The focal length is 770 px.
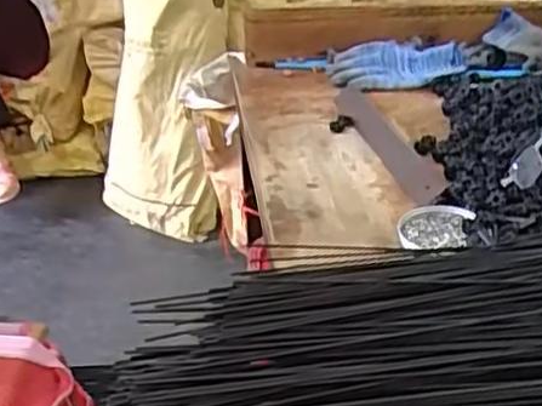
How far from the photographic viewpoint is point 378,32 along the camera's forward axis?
1137 millimetres

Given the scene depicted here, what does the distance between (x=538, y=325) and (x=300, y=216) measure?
1.069 ft

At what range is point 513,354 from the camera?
518 mm

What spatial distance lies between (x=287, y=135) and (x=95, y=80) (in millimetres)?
1473

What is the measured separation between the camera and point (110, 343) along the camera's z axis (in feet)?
5.64

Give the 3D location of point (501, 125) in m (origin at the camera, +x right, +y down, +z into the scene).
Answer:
(0.268, -0.090, 0.889)

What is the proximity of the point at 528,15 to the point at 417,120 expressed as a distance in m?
0.31

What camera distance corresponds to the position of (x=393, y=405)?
1.649 ft

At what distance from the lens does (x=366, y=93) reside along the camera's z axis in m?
1.04

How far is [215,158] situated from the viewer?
4.505 ft

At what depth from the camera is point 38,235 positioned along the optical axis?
2.09m

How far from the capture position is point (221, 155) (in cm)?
134.6

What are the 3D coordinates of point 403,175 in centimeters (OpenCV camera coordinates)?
(14.8, -3.1, 85.8)

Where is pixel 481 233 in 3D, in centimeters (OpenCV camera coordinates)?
(20.2, 2.9, 72.3)

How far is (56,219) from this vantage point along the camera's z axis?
2.18 m

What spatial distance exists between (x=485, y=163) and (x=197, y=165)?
1225 millimetres
